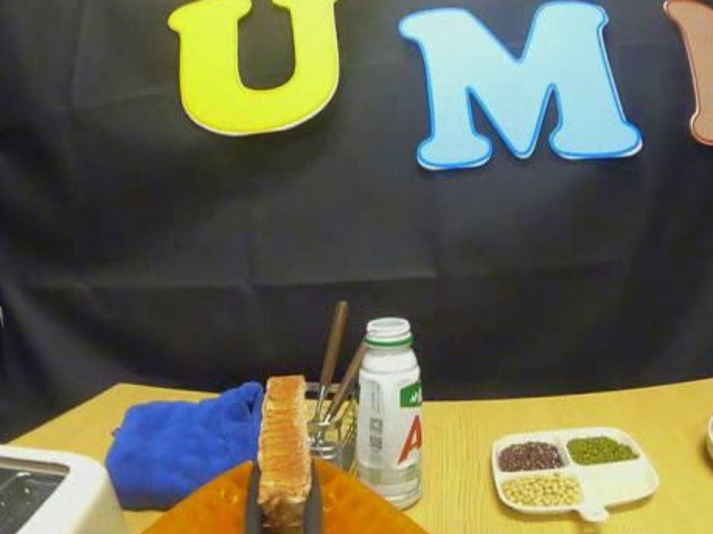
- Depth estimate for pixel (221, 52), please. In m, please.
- 0.75m
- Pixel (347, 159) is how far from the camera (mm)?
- 741mm
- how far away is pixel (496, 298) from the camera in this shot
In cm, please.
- 73cm
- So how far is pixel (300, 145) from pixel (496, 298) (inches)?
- 15in
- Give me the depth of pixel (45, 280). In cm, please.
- 83cm
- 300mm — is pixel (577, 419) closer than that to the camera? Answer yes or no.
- no
